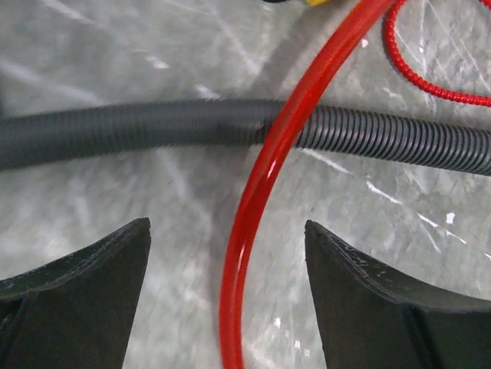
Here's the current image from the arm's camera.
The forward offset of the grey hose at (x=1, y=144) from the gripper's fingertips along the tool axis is 2.9 cm.
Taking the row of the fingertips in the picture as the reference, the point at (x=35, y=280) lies below it.
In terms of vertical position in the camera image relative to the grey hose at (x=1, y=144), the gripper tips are further down.
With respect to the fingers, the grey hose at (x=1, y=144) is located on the left.
